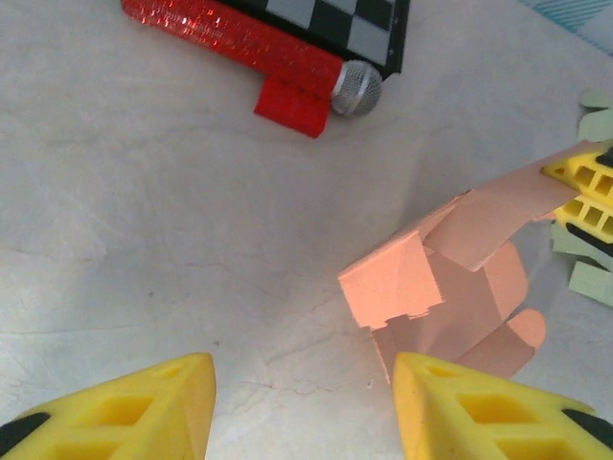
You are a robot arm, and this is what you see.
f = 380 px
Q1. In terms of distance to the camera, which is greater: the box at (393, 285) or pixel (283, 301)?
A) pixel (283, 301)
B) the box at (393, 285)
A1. A

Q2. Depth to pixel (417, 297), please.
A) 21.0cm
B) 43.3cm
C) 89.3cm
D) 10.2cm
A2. A

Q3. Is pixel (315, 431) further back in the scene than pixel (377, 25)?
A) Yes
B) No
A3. B

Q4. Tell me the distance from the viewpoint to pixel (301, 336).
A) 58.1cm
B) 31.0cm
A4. B

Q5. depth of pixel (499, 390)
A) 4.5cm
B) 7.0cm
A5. B

